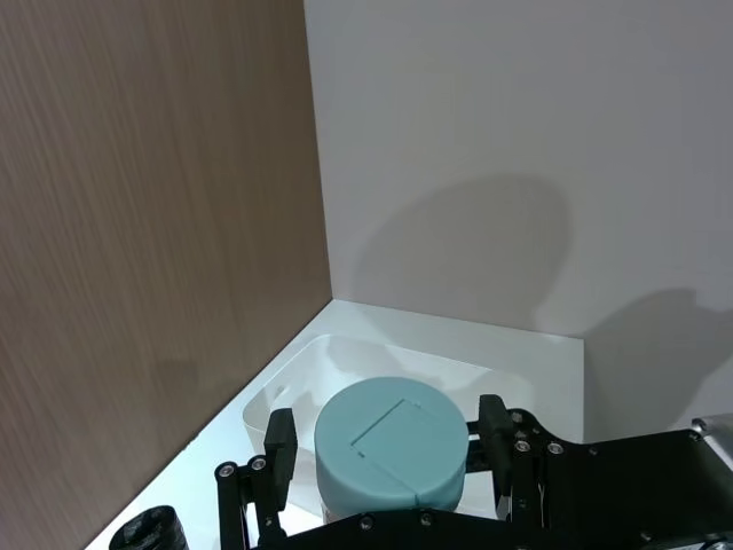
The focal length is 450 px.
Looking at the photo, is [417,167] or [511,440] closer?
[511,440]

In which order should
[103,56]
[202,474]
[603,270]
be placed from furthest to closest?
[603,270] > [202,474] > [103,56]

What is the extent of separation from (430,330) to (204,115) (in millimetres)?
528

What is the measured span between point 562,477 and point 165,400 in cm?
54.6

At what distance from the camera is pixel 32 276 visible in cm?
41.1

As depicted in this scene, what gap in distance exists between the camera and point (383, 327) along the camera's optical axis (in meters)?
0.87

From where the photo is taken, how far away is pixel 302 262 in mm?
835

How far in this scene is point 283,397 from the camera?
57.4 cm

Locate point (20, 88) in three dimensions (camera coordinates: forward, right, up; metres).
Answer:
(0.380, -0.297, 0.153)

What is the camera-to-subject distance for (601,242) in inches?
27.89

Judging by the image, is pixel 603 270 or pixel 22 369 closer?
pixel 22 369

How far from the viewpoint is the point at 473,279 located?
0.82m

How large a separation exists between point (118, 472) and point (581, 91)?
0.77 m

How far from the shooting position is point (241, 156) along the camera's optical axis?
0.64 metres

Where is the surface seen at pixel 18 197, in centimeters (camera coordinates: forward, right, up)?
(39.1, -30.6, 6.2)

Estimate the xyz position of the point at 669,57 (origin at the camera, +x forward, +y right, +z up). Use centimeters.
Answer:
(57.6, 38.8, 27.2)

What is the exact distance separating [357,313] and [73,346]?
53.7 centimetres

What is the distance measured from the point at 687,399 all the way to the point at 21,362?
0.95m

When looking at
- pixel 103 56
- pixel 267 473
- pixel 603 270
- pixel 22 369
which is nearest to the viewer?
pixel 267 473

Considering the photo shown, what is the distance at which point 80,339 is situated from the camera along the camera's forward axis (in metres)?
0.46

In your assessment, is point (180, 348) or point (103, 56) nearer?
point (103, 56)

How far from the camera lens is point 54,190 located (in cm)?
41.7

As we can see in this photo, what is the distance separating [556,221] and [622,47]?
0.26m
